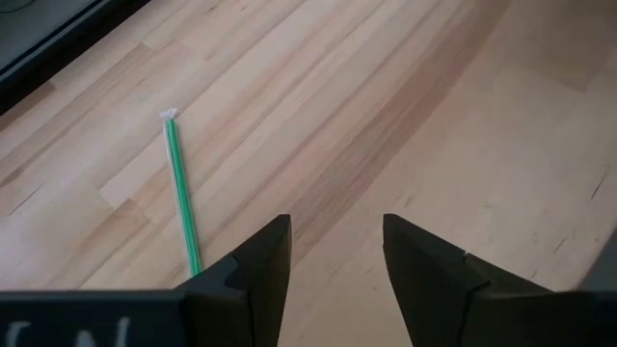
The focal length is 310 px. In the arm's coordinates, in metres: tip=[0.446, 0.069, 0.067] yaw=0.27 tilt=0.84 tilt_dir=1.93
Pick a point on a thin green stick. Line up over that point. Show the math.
Thin green stick: at (170, 129)
Going straight down, the gripper lands at: (343, 270)
Offset right in the image ≈ -0.118 m
Offset up in the image ≈ 0.099 m
Image right, in the arm's axes = (cos(yaw), sin(yaw)) = (cos(0.27), sin(0.27)) = (0.964, 0.267)
Image up, in the arm's axes = (-sin(yaw), cos(yaw)) = (-0.267, 0.964)
Move = offset right × image right + offset up × image up = -0.118 × (0.964, 0.267) + 0.099 × (-0.267, 0.964) = (-0.140, 0.064) m
New position = tip + move = (0.446, 0.069) + (-0.140, 0.064) = (0.306, 0.133) m
Length of the move = √((-0.140)² + 0.064²) = 0.154 m
Lined up already (within 0.02 m)? 0.154 ≥ 0.02, so no
